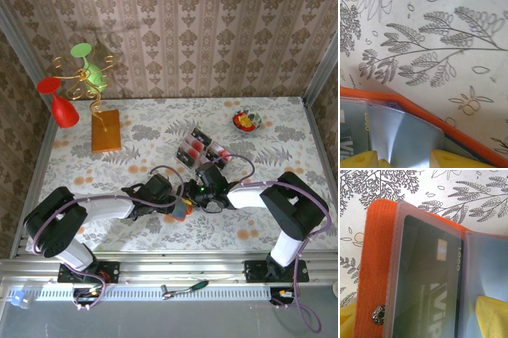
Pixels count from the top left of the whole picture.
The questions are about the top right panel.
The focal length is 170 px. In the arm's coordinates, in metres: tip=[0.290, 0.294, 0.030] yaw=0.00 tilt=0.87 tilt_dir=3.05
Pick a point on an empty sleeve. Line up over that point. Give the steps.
Empty sleeve: at (401, 137)
Where the gripper would land: (419, 148)
Error right in the image ≈ -0.014 m
Error up in the image ≈ 0.002 m
Image right, in the arm's axes = (cos(yaw), sin(yaw)) = (cos(0.00), sin(0.00)) = (1.000, 0.000)
Image up, in the arm's axes = (-sin(yaw), cos(yaw)) = (0.000, 1.000)
Move = error right × image right + error up × image up = -0.014 × (1.000, 0.000) + 0.002 × (0.000, 1.000) = (-0.014, 0.002) m
Target = tip + move = (0.290, 0.294) + (-0.014, 0.002) = (0.276, 0.296) m
Length of the move = √((-0.014)² + 0.002²) = 0.014 m
Lined up already (within 0.02 m)? 0.014 < 0.02, so yes
